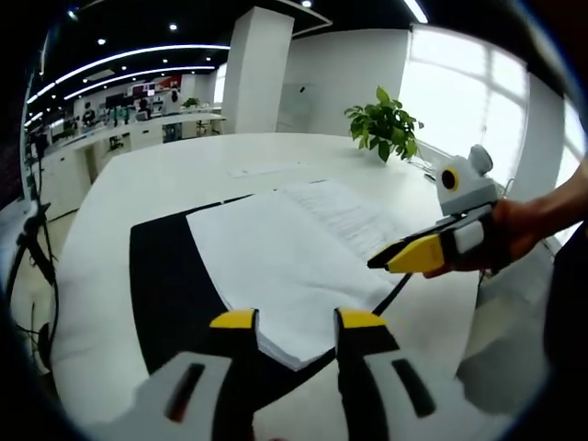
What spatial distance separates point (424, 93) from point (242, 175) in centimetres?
253.4

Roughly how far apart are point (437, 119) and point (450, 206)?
2.443 meters

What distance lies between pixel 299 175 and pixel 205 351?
1.650 ft

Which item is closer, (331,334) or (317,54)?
(331,334)

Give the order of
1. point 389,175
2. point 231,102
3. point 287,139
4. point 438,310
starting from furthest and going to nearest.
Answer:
point 231,102, point 287,139, point 389,175, point 438,310

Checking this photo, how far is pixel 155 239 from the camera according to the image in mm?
242

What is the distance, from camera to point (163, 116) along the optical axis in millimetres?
2987

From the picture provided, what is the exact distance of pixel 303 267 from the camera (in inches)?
9.57

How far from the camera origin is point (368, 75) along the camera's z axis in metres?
2.020

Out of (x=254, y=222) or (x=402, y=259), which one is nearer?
(x=402, y=259)

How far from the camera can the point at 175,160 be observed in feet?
1.765

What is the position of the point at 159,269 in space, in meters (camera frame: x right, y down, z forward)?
(-0.179, 0.064, 0.201)

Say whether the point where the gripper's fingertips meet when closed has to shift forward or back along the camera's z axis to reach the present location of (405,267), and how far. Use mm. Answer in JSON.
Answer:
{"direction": "forward", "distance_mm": 21}

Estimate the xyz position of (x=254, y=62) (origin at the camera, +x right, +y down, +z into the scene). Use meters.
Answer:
(-0.584, -2.233, 2.003)

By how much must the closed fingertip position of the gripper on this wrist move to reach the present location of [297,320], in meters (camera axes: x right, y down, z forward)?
(-0.003, 0.044, 0.066)

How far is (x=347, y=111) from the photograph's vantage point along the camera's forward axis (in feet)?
2.604

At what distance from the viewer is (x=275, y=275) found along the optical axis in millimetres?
230

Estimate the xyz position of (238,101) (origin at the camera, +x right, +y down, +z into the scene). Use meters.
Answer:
(-0.812, -1.668, 2.259)

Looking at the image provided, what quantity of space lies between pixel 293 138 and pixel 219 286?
0.998 metres

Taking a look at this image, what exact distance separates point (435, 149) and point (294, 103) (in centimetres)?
248.3

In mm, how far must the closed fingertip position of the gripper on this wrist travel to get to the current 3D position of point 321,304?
94

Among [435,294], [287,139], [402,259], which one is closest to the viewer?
[402,259]

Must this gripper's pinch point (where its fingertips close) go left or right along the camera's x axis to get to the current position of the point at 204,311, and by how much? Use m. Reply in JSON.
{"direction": "left", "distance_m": 0.101}

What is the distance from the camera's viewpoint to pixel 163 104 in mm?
2847

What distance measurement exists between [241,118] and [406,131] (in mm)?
2400

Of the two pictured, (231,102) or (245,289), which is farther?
(231,102)

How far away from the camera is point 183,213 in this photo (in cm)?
30.8
